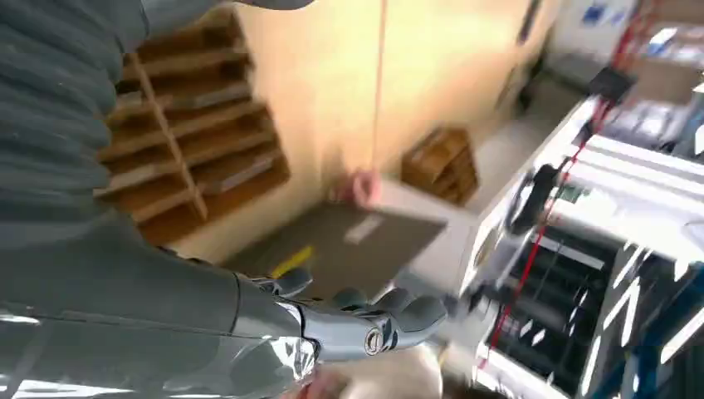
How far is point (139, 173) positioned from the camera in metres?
0.29

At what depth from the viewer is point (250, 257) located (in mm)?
524

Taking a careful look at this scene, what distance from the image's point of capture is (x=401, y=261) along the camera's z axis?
448 mm

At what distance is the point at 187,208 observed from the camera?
32.7cm

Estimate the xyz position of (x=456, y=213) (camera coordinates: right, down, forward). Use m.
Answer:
(0.190, 0.020, 0.660)

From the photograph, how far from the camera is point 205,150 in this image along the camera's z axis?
32.1 cm

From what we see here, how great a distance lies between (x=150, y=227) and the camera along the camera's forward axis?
0.31m

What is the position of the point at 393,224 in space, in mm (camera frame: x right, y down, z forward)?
(62, 32, 535)

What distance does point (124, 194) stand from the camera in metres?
0.30

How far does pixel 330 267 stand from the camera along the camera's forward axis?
46.5 cm

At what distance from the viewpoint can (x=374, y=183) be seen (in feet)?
2.04

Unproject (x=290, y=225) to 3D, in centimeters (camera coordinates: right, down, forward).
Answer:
(-10.2, 3.8, 59.0)
